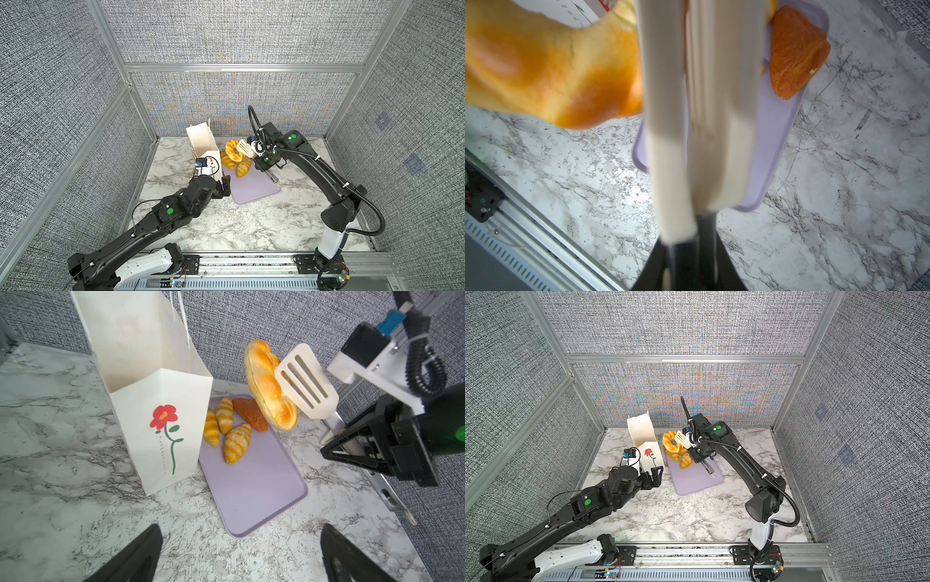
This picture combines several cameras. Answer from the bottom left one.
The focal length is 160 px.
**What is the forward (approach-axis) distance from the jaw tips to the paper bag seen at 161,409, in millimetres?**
approx. 128 millimetres

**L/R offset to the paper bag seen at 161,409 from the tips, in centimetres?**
left by 9.1 centimetres

